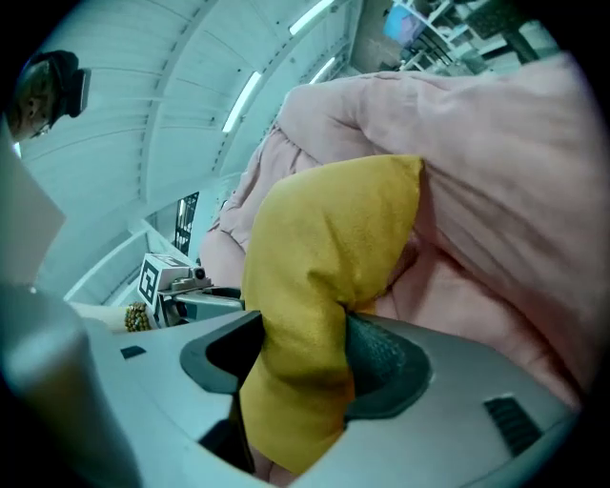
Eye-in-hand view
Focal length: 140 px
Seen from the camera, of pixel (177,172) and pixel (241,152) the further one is pixel (241,152).
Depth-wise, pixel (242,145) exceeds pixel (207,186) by 0.53 m.
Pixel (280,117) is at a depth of 0.34 m.
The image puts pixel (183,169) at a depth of 2.25 m.
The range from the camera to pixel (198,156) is 2.43 m.
